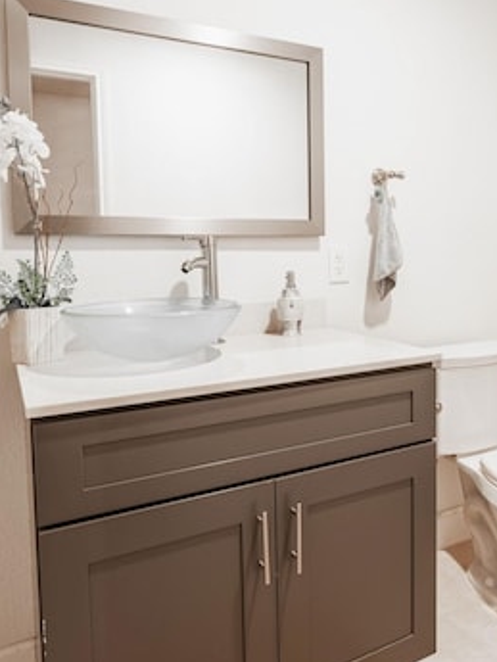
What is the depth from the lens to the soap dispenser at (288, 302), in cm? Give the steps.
Edge pixels: (290, 270), (290, 335)
True span across the view ≈ 19.7 cm
Apparent span = 335 - 270 = 65 px
Focal length ≈ 540 px
Distance = focal length * true span / apparent span = 540 * 19.7 / 65 = 163.7 cm
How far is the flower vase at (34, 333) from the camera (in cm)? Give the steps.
Edge pixels: (35, 307), (35, 364)
True span across the view ≈ 13.3 cm
Apparent span = 364 - 307 = 57 px
Distance = focal length * true span / apparent span = 540 * 13.3 / 57 = 126.0 cm
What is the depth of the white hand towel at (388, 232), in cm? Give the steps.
Edge pixels: (386, 180), (386, 297)
True span across the view ≈ 39.7 cm
Apparent span = 297 - 180 = 117 px
Distance = focal length * true span / apparent span = 540 * 39.7 / 117 = 183.2 cm
